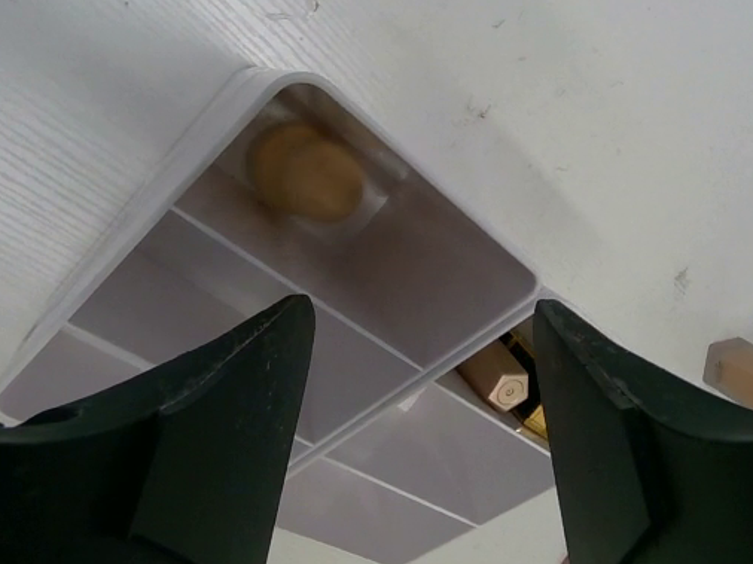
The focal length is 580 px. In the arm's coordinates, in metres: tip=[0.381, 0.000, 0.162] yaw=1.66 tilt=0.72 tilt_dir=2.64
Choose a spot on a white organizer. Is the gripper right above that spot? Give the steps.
White organizer: pixel (402, 463)
Where the gripper would land: (301, 194)
Error right in the image ≈ 0.022 m
Error up in the image ≈ -0.111 m
Image right, in the arm's axes = (cos(yaw), sin(yaw)) = (cos(1.66), sin(1.66)) = (-0.089, 0.996)
Image up, in the arm's axes = (-sin(yaw), cos(yaw)) = (-0.996, -0.089)
Move = error right × image right + error up × image up = 0.022 × (-0.089, 0.996) + (-0.111) × (-0.996, -0.089) = (0.109, 0.032) m
New position = tip + move = (0.381, 0.000) + (0.109, 0.032) = (0.490, 0.032) m
Distance to move = √(0.109² + 0.032²) = 0.114 m
Lined up (within 0.02 m)? 0.114 ≥ 0.02, so no
